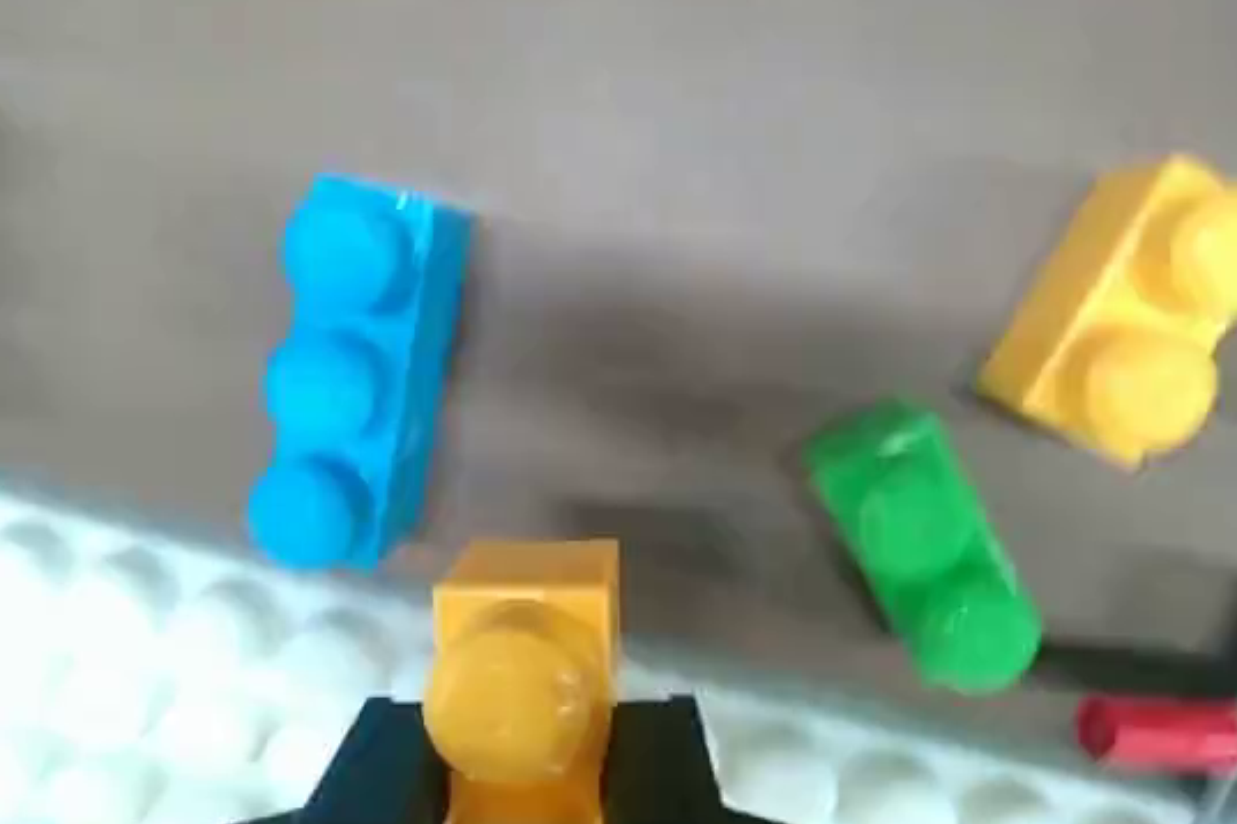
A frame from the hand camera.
**Question:** If the camera were pointing due north, would the yellow block at pixel (1171, 254) be east or west of the white baseplate?
**Answer:** east

**Question:** To carry something from the blue block at pixel (374, 254) over to the yellow block at pixel (1171, 254), which direction in the camera image does the arm travel, left or right?
**Answer:** right

**Question:** If I put my fingers on the right side of the blue block at pixel (374, 254), from the camera's view, are they between the blue block at pixel (374, 254) and the white baseplate?
**Answer:** no

**Question:** Reading the picture upward from its lower edge, which comes last, the yellow block at pixel (1171, 254) or the white baseplate?
**Answer:** the yellow block

